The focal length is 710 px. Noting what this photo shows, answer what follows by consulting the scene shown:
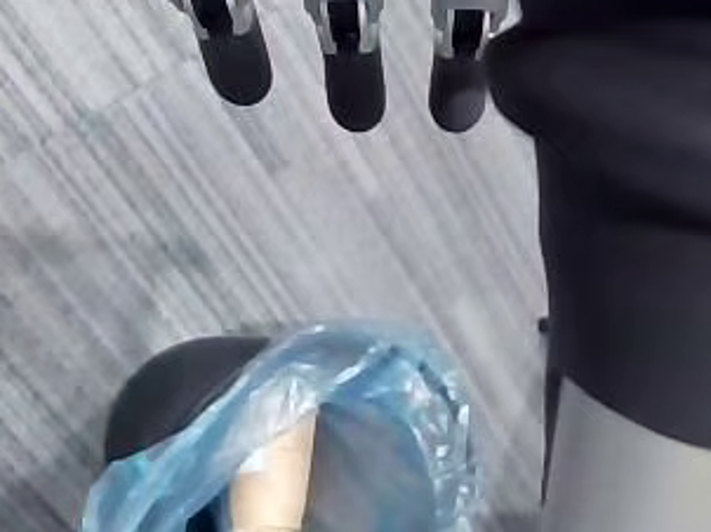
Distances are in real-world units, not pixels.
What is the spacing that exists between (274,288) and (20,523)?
25.5cm

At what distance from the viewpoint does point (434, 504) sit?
0.481m

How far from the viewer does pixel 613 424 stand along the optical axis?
67mm

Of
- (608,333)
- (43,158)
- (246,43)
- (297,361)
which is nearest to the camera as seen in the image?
(608,333)

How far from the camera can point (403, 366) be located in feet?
1.417

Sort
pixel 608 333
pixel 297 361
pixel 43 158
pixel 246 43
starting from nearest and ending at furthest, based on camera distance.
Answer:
1. pixel 608 333
2. pixel 246 43
3. pixel 297 361
4. pixel 43 158

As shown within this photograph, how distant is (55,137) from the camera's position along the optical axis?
0.588m

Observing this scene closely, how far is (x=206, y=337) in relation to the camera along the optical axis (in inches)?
25.51

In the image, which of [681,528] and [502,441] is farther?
[502,441]

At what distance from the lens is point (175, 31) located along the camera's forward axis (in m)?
0.616

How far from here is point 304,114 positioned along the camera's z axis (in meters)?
0.666

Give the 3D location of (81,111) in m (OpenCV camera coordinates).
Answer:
(-0.210, -0.122, 0.594)

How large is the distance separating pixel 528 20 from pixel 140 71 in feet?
1.955

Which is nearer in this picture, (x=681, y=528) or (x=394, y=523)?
(x=681, y=528)

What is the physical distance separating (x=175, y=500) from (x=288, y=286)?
1.021 ft

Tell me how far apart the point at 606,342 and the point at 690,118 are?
0.023 metres

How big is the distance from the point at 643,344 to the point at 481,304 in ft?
2.332

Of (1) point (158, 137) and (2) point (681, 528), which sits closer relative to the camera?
(2) point (681, 528)

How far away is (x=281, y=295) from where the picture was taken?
671 millimetres

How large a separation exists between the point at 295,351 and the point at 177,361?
0.245 meters

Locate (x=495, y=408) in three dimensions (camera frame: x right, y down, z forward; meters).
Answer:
(0.154, 0.157, 0.778)

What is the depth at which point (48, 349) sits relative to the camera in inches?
23.67

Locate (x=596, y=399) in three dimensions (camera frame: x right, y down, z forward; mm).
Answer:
(23, 13, 67)
